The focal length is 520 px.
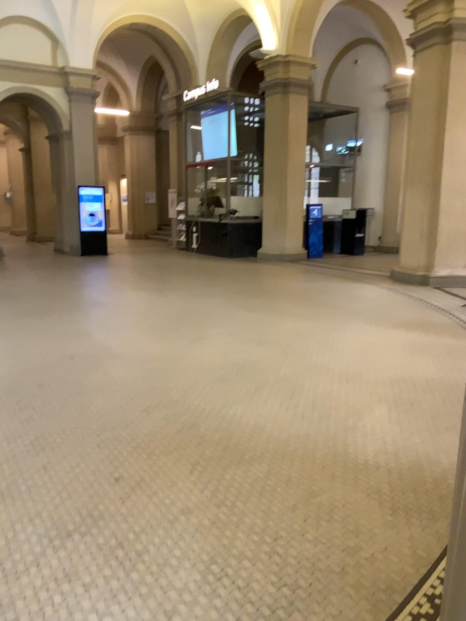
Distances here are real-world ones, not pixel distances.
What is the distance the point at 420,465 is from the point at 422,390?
1.23 meters

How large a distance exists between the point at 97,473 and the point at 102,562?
70cm

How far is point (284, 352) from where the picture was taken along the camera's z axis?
4816 mm

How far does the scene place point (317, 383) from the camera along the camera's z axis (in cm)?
403

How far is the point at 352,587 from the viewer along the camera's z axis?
1.89 metres

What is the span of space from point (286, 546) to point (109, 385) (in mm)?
2189

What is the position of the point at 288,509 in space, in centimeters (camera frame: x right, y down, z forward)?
(25, 92, 237)

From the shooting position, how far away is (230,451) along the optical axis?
2.93 metres

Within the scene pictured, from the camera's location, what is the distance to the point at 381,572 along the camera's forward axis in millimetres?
1969

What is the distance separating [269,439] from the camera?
3.08 meters

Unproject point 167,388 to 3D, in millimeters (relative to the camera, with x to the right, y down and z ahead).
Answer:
(-501, 598, 3898)

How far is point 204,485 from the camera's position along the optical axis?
2.57 metres

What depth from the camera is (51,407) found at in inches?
138

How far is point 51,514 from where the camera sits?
232cm

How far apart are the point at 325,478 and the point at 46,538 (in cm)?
134

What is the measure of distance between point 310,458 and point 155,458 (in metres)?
0.85

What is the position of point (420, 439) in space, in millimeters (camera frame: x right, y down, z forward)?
(1111, 780, 3094)
